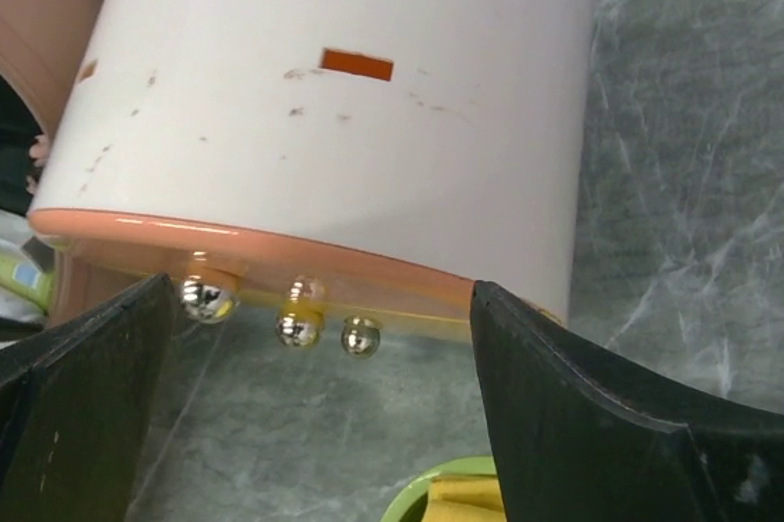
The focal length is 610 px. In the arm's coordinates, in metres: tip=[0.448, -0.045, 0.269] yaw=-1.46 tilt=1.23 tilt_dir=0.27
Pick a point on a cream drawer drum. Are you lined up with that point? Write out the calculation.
Cream drawer drum: at (339, 92)
Where the gripper would land if lowered straight down: (508, 372)
Offset right in the picture ≈ -0.003 m
Offset up in the picture ≈ 0.066 m
Picture right, in the arm's axes = (cos(yaw), sin(yaw)) = (cos(-1.46), sin(-1.46)) = (0.111, -0.994)
Picture up, in the arm's axes = (-sin(yaw), cos(yaw)) = (0.994, 0.111)
Move = offset right × picture right + offset up × picture up = -0.003 × (0.111, -0.994) + 0.066 × (0.994, 0.111) = (0.065, 0.010) m
Target = tip + move = (0.448, -0.045) + (0.065, 0.010) = (0.513, -0.035) m
Length of the move = √(0.065² + 0.010²) = 0.066 m
Lined up (within 0.02 m)? 0.066 ≥ 0.02, so no
